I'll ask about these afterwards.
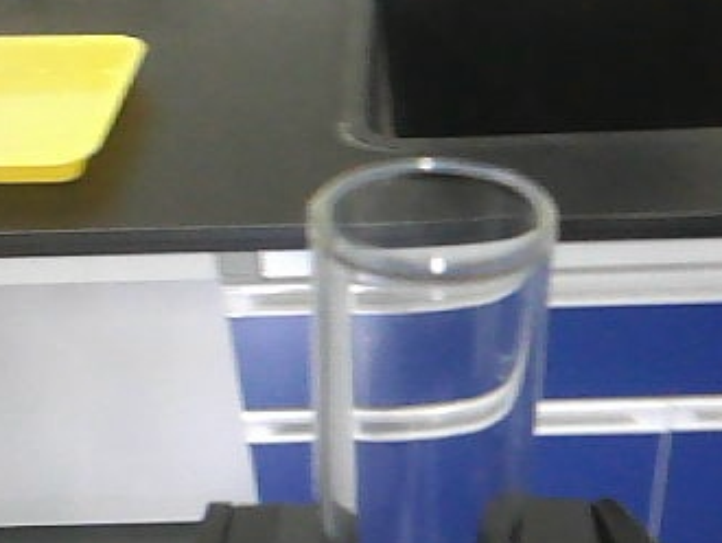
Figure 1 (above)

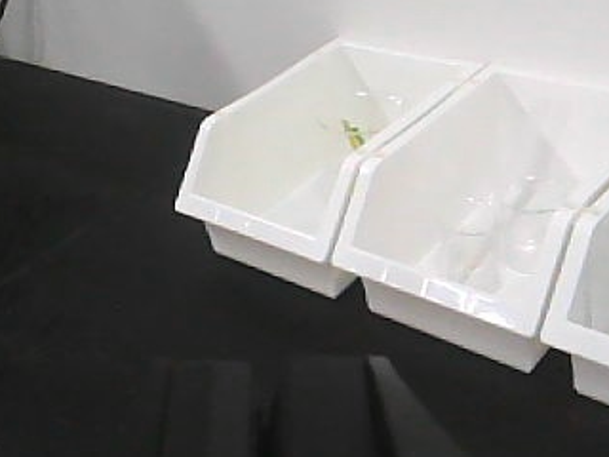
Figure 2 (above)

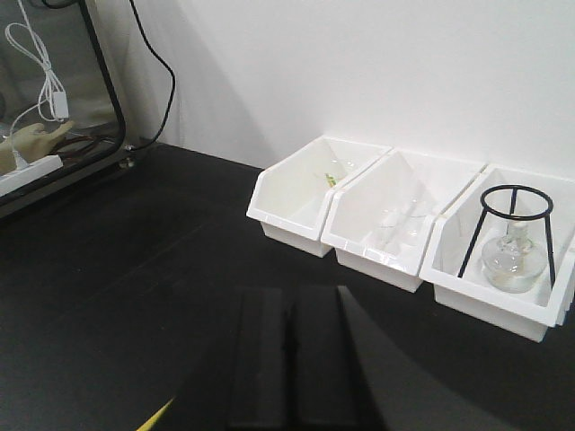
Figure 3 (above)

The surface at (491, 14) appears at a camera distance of 0.590 meters.
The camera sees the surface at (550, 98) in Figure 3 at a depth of 0.592 meters.
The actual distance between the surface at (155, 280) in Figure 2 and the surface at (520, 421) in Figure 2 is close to 0.319 meters.
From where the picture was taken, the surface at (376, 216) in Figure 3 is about 0.745 meters away.
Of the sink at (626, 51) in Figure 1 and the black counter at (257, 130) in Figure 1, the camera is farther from the sink.
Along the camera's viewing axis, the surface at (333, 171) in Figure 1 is 0.899 meters out.
